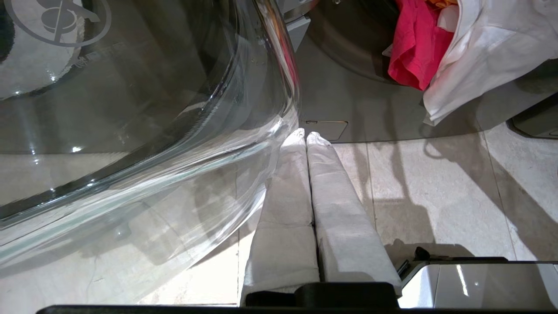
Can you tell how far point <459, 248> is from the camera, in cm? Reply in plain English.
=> Point <459, 248> lies at roughly 67.2 centimeters from the camera.
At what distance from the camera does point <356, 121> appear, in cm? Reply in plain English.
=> From where the picture was taken, point <356, 121> is about 59.4 centimeters away.
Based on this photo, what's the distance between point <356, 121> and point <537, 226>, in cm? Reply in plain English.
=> The Euclidean distance from point <356, 121> to point <537, 226> measures 55.9 centimeters.
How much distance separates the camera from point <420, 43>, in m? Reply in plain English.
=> The distance between the lens and point <420, 43> is 0.393 meters.
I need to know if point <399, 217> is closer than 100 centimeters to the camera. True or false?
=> True
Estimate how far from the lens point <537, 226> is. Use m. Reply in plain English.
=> The distance from the camera to point <537, 226> is 0.707 meters.
